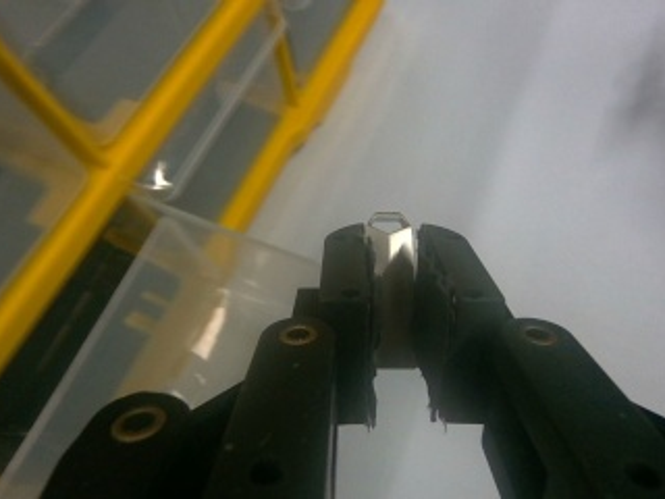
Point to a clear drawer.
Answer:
(152,344)

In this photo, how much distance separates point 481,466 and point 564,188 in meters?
0.174

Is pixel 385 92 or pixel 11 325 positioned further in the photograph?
pixel 385 92

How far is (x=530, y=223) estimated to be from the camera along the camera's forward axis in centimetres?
27.2

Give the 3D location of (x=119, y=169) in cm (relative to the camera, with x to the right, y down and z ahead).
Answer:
(-7.7, -2.9, 16.7)

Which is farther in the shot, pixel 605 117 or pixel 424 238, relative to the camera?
pixel 605 117

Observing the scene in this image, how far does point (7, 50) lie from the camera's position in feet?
0.401

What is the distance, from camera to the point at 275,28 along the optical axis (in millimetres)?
224

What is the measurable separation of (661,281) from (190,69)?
27.1 centimetres

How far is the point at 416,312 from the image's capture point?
0.091 metres

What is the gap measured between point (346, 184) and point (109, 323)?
0.567ft

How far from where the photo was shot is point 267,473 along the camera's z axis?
0.051 m

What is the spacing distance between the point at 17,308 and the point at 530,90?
1.052ft

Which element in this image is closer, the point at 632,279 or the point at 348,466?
the point at 348,466

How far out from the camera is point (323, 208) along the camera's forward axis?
0.288 meters

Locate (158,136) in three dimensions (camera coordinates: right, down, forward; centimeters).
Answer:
(-6.8, -4.4, 17.8)

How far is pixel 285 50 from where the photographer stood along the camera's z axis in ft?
0.824

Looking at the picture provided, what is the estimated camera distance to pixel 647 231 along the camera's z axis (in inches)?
10.34
